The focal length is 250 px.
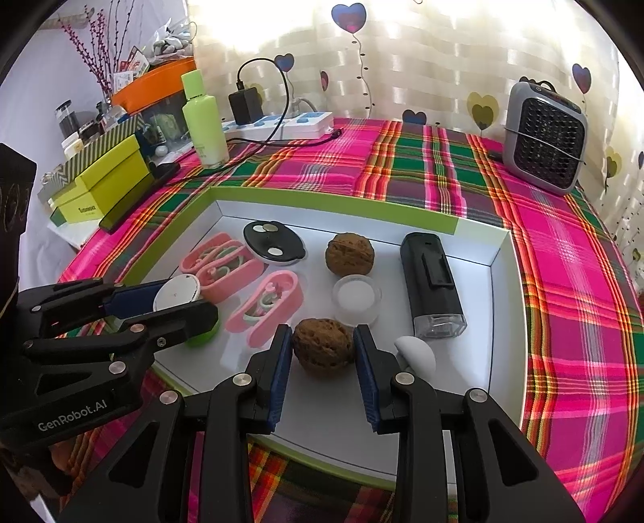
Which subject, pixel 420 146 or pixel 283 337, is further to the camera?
pixel 420 146

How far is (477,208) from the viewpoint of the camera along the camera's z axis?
0.619ft

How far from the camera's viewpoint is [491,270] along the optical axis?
144mm

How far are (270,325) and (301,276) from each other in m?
0.044

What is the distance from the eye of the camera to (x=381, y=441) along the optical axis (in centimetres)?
9.4

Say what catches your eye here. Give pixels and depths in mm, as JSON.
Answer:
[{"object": "white tray", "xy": [499, 322], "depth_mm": 113}, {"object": "walnut", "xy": [324, 350], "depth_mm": 103}]

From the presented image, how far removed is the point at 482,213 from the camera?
18.4 centimetres

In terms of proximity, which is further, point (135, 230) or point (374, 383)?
point (135, 230)

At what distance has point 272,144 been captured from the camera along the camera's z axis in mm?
311

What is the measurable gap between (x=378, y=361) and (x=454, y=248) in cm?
10.2

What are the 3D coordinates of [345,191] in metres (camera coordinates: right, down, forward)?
(0.023, -0.073, 0.222)

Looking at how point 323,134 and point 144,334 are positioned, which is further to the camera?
point 323,134

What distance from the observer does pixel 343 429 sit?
101 mm

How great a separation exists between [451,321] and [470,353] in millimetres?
28

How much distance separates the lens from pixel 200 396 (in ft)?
0.237

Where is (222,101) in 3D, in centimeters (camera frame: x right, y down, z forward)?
(-23.1, -40.0, 45.7)

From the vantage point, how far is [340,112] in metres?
0.415

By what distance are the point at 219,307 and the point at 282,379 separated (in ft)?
0.281
